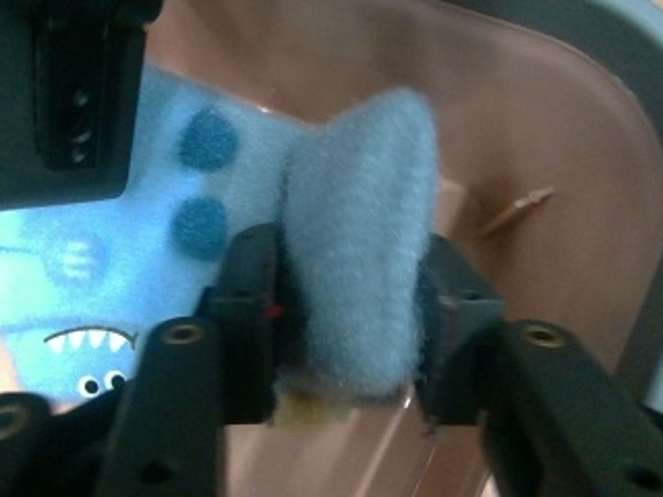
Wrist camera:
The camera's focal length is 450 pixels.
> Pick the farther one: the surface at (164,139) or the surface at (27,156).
The surface at (164,139).
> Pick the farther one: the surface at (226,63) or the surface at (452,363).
The surface at (226,63).
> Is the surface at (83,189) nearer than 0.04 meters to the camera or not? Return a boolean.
False
